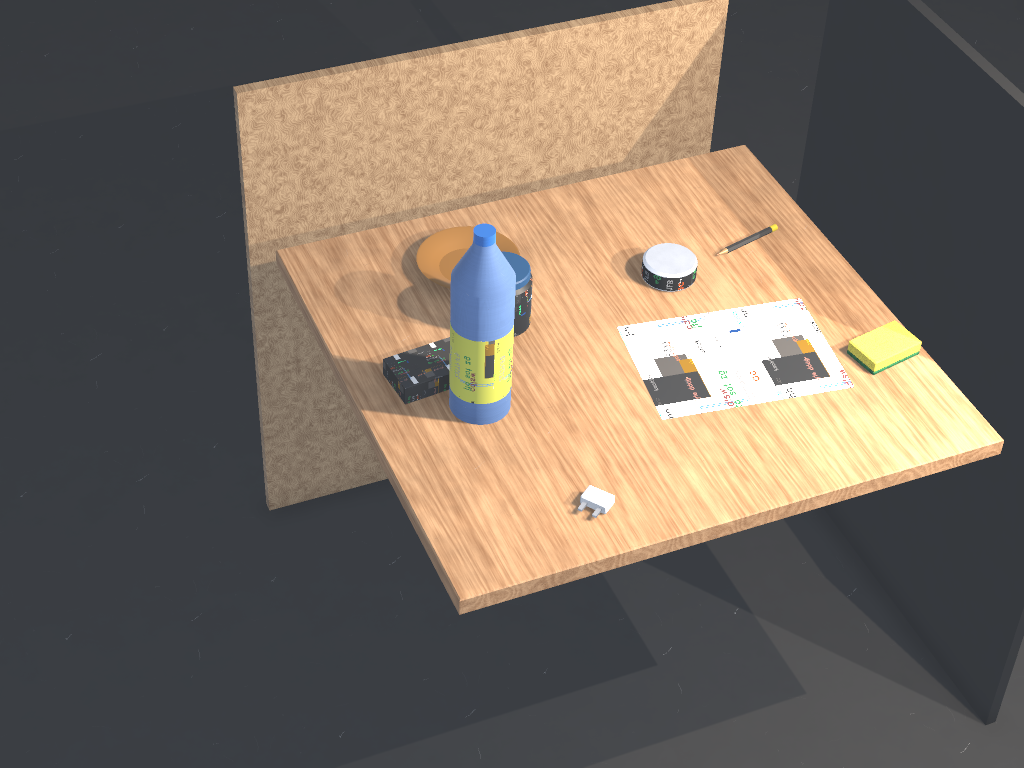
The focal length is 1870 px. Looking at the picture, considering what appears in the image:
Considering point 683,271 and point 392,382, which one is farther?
point 683,271

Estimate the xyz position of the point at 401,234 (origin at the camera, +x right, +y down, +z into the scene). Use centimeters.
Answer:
(-17.5, -23.7, 296.2)

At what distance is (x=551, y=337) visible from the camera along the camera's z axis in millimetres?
2787

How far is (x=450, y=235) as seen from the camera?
2938 mm

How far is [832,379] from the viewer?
2737 mm

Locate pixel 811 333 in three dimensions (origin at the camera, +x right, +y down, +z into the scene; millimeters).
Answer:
(451, -76, 2813)

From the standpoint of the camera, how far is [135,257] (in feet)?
13.195

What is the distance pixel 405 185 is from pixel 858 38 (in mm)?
775

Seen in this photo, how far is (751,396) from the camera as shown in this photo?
2.704 meters

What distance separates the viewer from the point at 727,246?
9.677ft

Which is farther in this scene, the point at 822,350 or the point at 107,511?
the point at 107,511

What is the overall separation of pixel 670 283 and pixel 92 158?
1.901 m

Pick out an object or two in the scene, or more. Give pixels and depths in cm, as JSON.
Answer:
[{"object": "pencil", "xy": [749, 239], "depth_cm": 296.7}, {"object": "sponge", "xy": [884, 347], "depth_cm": 275.6}]

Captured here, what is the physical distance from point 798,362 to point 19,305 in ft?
6.038

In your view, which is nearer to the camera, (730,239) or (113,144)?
(730,239)

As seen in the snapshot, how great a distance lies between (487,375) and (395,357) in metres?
0.178

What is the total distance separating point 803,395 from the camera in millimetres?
2709

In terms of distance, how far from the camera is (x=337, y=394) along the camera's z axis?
335.5 centimetres
